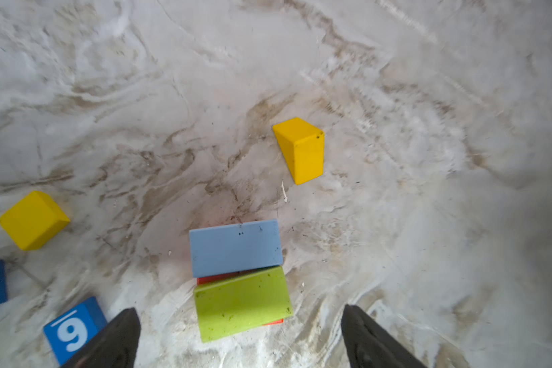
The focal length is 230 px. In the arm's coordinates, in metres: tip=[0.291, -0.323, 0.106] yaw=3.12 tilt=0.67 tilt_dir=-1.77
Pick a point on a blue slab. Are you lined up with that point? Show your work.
Blue slab: pixel (240, 246)
Going straight down, the gripper lands at: (229, 296)
Offset right in the image ≈ 0.007 m
Offset up in the image ≈ 0.029 m
Image right, in the arm's axes = (cos(yaw), sin(yaw)) = (cos(3.12), sin(3.12)) = (-1.000, 0.022)
Image up, in the arm's axes = (-sin(yaw), cos(yaw)) = (-0.022, -1.000)
Move = offset right · image right + offset up · image up = 0.007 · (-1.000, 0.022) + 0.029 · (-0.022, -1.000) = (-0.008, -0.029) m
New position = tip + move = (0.291, -0.323) + (-0.008, -0.029) = (0.283, -0.352) m
Length of the move = √((-0.008)² + (-0.029)²) = 0.030 m
Lined up (within 0.02 m)? 0.030 ≥ 0.02, so no
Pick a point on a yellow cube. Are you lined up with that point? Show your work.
Yellow cube: pixel (34, 220)
Going straight down, the gripper lands at: (229, 296)
Offset right in the image ≈ -0.141 m
Offset up in the image ≈ 0.048 m
Image right, in the arm's axes = (cos(yaw), sin(yaw)) = (cos(3.12), sin(3.12)) = (-1.000, 0.022)
Image up, in the arm's axes = (-sin(yaw), cos(yaw)) = (-0.022, -1.000)
Move = offset right · image right + offset up · image up = -0.141 · (-1.000, 0.022) + 0.048 · (-0.022, -1.000) = (0.140, -0.051) m
New position = tip + move = (0.291, -0.323) + (0.140, -0.051) = (0.431, -0.374) m
Length of the move = √(0.140² + (-0.051)²) = 0.149 m
Lined up (within 0.02 m)? 0.149 ≥ 0.02, so no
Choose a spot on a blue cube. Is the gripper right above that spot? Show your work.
Blue cube: pixel (79, 324)
Going straight down, the gripper lands at: (229, 296)
Offset right in the image ≈ -0.103 m
Offset up in the image ≈ -0.020 m
Image right, in the arm's axes = (cos(yaw), sin(yaw)) = (cos(3.12), sin(3.12)) = (-1.000, 0.022)
Image up, in the arm's axes = (-sin(yaw), cos(yaw)) = (-0.022, -1.000)
Move = offset right · image right + offset up · image up = -0.103 · (-1.000, 0.022) + (-0.020) · (-0.022, -1.000) = (0.103, 0.018) m
New position = tip + move = (0.291, -0.323) + (0.103, 0.018) = (0.394, -0.305) m
Length of the move = √(0.103² + 0.018²) = 0.105 m
Lined up (within 0.02 m)? 0.105 ≥ 0.02, so no
